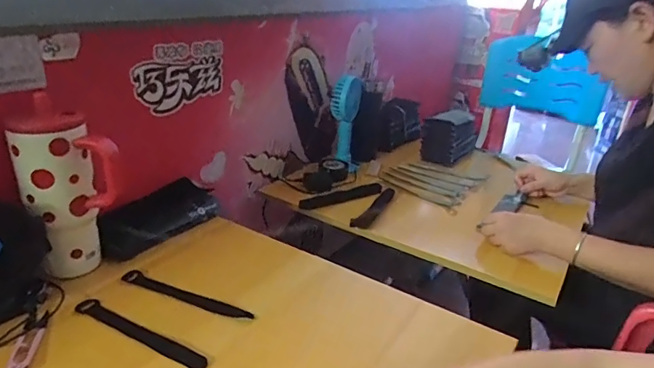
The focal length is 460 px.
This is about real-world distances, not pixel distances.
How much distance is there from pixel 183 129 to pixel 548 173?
0.870m

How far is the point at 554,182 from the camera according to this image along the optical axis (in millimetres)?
1083

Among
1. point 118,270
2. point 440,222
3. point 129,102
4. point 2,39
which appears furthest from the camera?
point 440,222

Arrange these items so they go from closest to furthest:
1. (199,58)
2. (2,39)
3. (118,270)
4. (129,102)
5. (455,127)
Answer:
1. (2,39)
2. (118,270)
3. (129,102)
4. (199,58)
5. (455,127)

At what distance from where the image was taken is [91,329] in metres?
0.535

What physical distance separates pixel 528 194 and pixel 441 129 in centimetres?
29.6

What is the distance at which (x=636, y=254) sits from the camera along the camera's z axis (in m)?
0.692

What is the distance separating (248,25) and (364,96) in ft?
1.133

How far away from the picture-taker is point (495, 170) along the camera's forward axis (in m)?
1.178

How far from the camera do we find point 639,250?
0.693 metres

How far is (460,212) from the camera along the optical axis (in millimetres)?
1030

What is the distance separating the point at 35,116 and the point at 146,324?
0.916 feet

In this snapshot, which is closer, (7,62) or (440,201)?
(7,62)

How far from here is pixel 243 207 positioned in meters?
1.052

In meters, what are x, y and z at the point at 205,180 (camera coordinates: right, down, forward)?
(-0.240, -0.008, 0.906)

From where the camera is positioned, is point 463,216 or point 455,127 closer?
point 463,216

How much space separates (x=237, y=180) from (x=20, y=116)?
0.493 meters

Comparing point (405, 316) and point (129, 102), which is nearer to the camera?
point (405, 316)

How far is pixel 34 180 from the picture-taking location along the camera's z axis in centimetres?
55.2

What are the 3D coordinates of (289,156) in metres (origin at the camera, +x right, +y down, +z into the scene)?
(-0.088, -0.064, 1.086)

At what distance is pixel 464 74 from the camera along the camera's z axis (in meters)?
2.276

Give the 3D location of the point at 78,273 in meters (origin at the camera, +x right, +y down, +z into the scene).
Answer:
(-0.337, 0.121, 0.626)

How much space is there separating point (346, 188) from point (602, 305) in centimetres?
52.4
